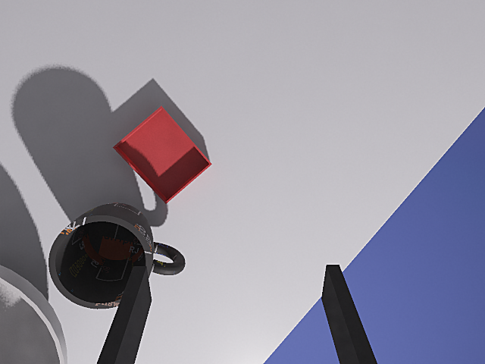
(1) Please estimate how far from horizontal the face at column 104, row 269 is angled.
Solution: Approximately 82°
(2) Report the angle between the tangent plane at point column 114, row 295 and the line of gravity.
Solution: Approximately 1°
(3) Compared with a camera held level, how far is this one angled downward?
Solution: Approximately 76°
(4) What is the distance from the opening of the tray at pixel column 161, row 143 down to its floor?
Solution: Approximately 1.5cm
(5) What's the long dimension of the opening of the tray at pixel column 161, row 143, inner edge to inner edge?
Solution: Approximately 6.3cm
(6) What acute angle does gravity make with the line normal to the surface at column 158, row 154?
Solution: Approximately 0°
